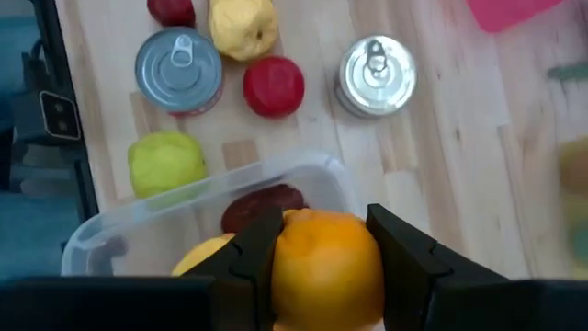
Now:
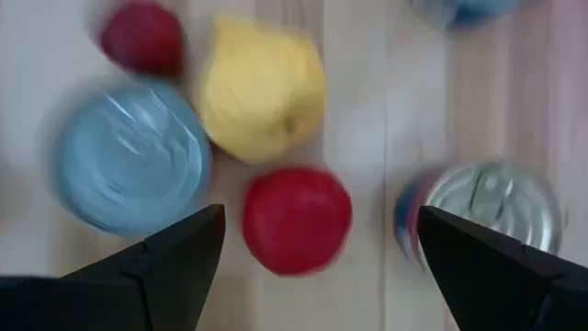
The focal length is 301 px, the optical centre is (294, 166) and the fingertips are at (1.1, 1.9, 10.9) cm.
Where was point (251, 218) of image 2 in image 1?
[248, 86]
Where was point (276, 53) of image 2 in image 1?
out of view
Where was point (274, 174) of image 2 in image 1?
[257, 63]
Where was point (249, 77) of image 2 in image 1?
[233, 6]
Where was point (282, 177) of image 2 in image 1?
[261, 63]
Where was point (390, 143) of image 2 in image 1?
[322, 47]
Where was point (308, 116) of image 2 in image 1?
[268, 28]
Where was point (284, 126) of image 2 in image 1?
[256, 34]
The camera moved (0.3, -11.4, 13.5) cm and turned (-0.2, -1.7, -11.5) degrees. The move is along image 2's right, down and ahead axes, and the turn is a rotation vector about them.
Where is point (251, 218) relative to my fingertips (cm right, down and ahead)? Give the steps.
In image 1: (248, 86)
Lens distortion: small
Corrected for the turn = (248, 86) rotated by (0.2, 1.7, 11.5) degrees = (274, 78)
Disparity in y = 78 - 218 = -140 px
Pixels from centre = 78 - 166 = -88 px
Depth = (focal length * move down - pixels from centre * move ahead) / disparity = (301 * (-11.4) - (-88) * 13.5) / (-140) = (-3431.4 - (-1188)) / (-140) = -2243.4 / (-140) = 16.0 cm
Right of the camera = (x - centre x) * depth / focal length = (251 - 294) * 16.0 / 301 = -2.3 cm
Down from the camera = (y - centre y) * depth / focal length = (218 - 166) * 16.0 / 301 = 2.8 cm
Offset = (right, down, depth) - fingertips = (-2.3, 2.8, 16.0) - (1.1, 1.9, 10.9) = (-3.4, 0.9, 5.1) cm
Would the fingertips close on that exact spot? no
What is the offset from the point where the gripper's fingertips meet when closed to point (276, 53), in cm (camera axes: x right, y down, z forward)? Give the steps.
In image 1: out of view, so can't triangulate
Depth ~ 14.4 cm
Right of the camera = (x - centre x) * depth / focal length = (276 - 294) * 14.4 / 301 = -0.9 cm
Down from the camera = (y - centre y) * depth / focal length = (53 - 166) * 14.4 / 301 = -5.4 cm
Offset = (right, down, depth) - fingertips = (-0.9, -5.4, 14.4) - (1.1, 1.9, 10.9) = (-2.0, -7.3, 3.5) cm
Would the fingertips close on that exact spot? no
